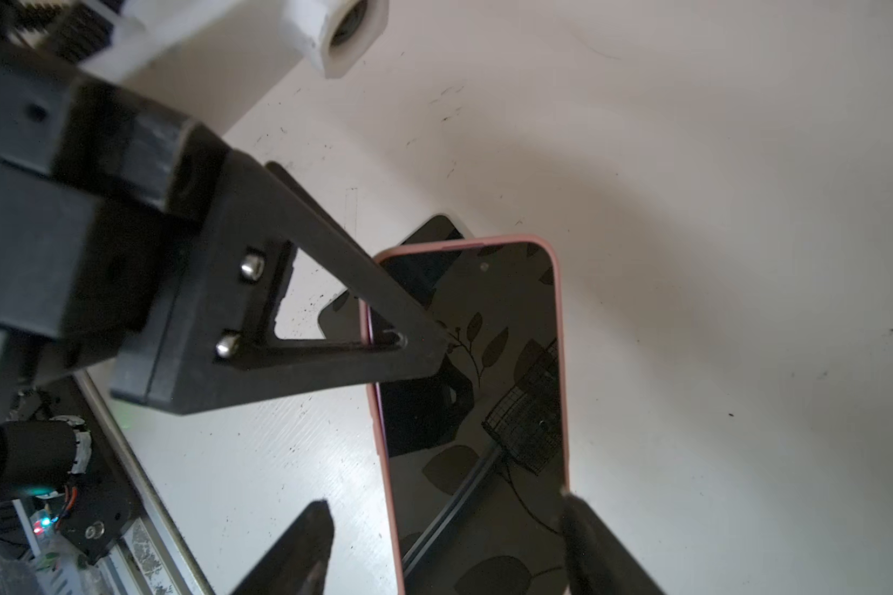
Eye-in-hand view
Estimate the gripper-frame move that brings the fingertips to the pink-cased phone.

Right by 2 millimetres, up by 47 millimetres, forward by 78 millimetres

